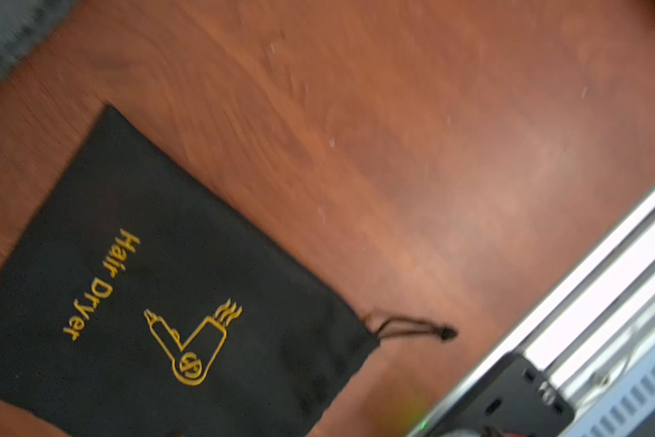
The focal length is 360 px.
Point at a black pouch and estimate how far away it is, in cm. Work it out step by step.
Position in the image: (148, 324)
Edges: (21, 236), (307, 431)
Span in pixels = √((307 - 21)² + (431 - 236)²) = 346 px
Physical span ≈ 25.0 cm
Depth = focal length × physical span / span in pixels = 360 × 25.0 / 346 = 26.0 cm
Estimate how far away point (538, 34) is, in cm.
26.1
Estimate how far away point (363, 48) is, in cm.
25.6
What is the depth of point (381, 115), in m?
0.262
